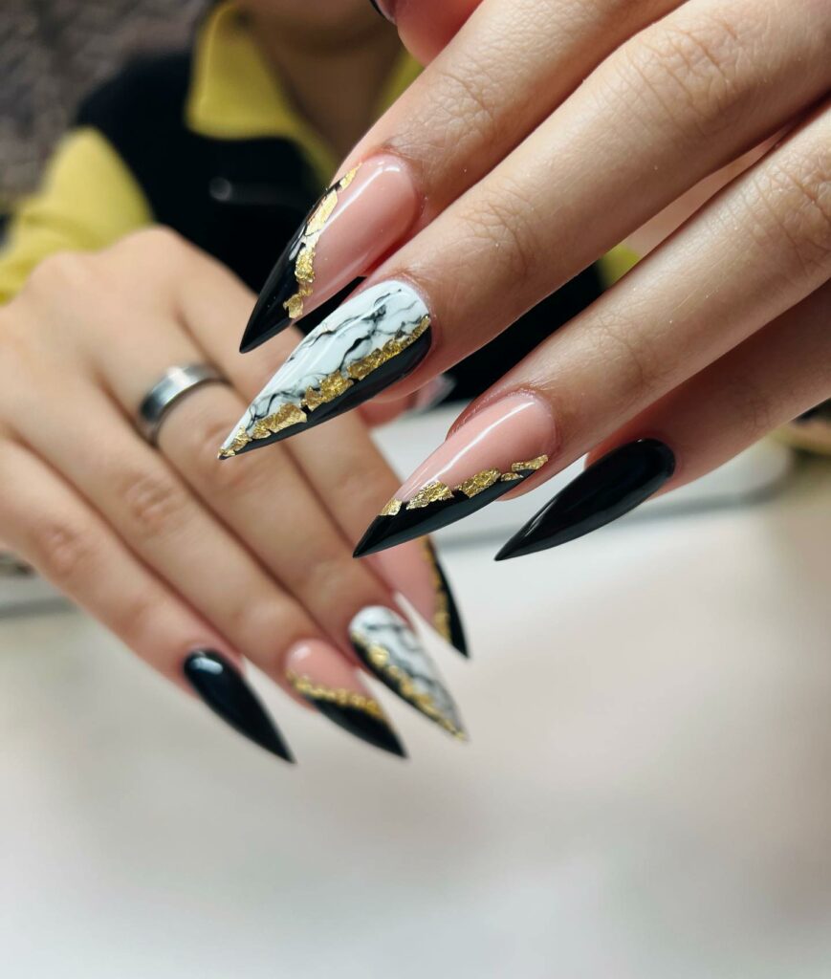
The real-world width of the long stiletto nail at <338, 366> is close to 0.4 inches.
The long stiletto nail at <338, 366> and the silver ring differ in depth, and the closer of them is the long stiletto nail.
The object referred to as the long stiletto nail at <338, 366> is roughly 1.2 inches long.
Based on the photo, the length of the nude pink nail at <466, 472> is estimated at 1.2 inches.
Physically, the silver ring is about 0.7 inches in length.
